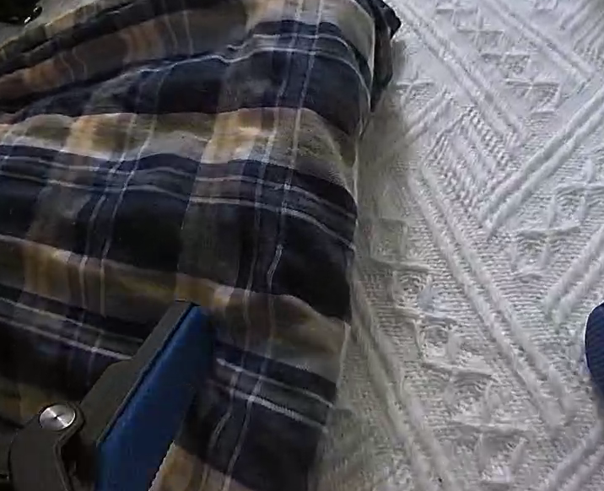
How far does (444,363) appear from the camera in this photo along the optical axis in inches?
4.81

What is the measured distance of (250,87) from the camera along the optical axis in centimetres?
12.8

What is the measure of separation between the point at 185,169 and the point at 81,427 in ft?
0.219

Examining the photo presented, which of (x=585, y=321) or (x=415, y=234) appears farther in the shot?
(x=415, y=234)

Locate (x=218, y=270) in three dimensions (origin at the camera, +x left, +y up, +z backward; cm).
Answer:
(1.8, -0.6, -11.2)

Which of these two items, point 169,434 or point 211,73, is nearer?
point 169,434

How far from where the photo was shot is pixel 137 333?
0.371 feet

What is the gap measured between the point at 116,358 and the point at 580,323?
0.356ft

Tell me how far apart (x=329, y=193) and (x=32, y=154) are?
91 mm

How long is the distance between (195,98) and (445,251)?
7.9cm

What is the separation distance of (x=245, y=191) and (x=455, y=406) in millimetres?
69

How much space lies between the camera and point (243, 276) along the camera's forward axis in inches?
4.32

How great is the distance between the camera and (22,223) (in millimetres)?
129

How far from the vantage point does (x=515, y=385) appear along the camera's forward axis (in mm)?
112

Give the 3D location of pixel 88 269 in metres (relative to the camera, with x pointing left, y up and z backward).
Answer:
(0.052, -0.007, -0.120)

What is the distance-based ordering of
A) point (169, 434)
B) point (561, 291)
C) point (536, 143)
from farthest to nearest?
1. point (536, 143)
2. point (561, 291)
3. point (169, 434)

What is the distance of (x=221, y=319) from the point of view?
0.359 ft

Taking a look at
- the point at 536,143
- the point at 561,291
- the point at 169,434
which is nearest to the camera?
the point at 169,434

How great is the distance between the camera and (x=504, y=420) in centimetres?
11.0

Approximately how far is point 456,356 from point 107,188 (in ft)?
0.317

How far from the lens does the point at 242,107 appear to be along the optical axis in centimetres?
12.7

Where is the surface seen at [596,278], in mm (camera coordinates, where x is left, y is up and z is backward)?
(-72, -10, -115)
